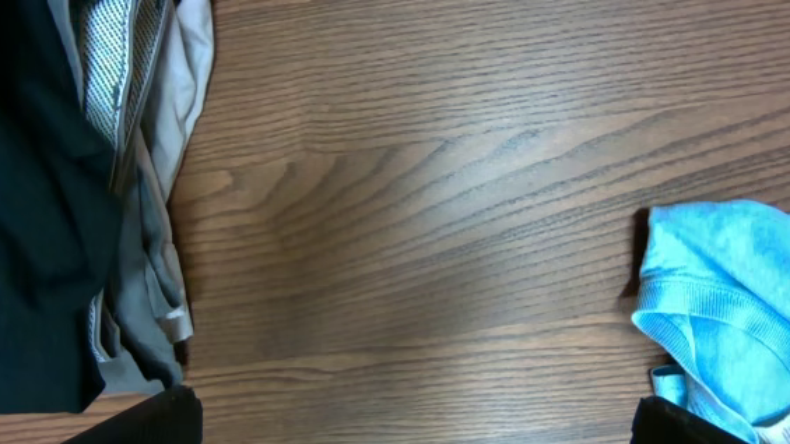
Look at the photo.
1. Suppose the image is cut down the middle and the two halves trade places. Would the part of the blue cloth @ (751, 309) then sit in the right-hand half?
no
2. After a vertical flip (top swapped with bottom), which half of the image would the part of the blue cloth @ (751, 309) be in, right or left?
right
